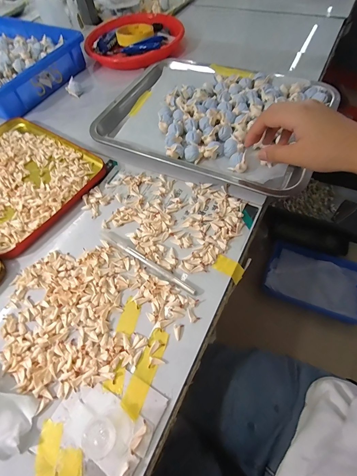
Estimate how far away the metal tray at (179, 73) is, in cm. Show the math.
Edge pixels: (90, 129), (309, 172)
True size parallel to the image plane ≈ 37.2 cm
Size in the image = √((309 - 90)² + (172 - 129)²) = 223 px
Focal length ≈ 260 px
Distance = focal length × true size / size in the image = 260 × 37.2 / 223 = 43.4 cm
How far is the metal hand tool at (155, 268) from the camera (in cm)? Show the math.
Edge pixels: (103, 231), (196, 293)
True size parallel to the image plane ≈ 13.7 cm
Size in the image = √((196 - 103)² + (293 - 231)²) = 112 px
Distance = focal length × true size / size in the image = 260 × 13.7 / 112 = 31.8 cm
